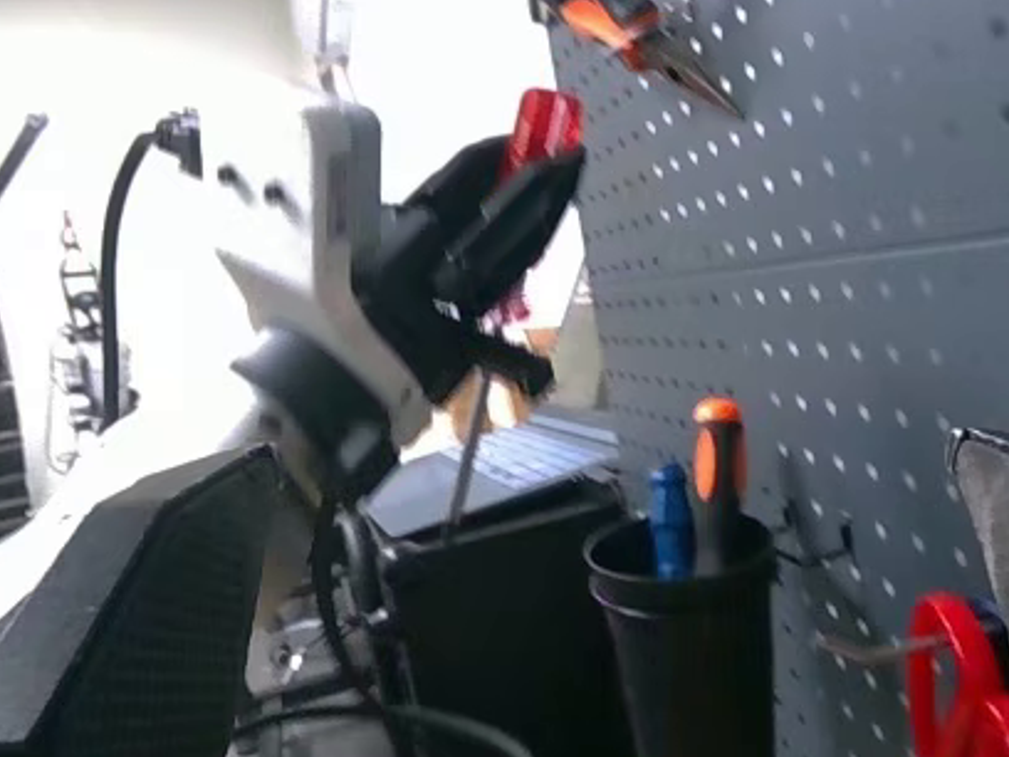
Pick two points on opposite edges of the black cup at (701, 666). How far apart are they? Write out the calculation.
True span ≈ 6.2 cm
Opposite edges: (619, 670), (770, 663)
Span in the image = √((770 − 619)² + (670 − 663)²) = 151 px
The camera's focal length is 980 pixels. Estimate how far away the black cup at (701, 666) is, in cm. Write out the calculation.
Distance from the camera = focal length × true span / span in the image = 980 × 6.2 / 151 = 40.2 cm
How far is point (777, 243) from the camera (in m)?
0.406
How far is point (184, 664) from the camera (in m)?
0.078
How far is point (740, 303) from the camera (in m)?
0.450
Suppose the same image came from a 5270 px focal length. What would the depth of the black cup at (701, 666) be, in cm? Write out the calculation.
Distance from the camera = focal length × true span / span in the image = 5270 × 6.2 / 151 = 216.4 cm
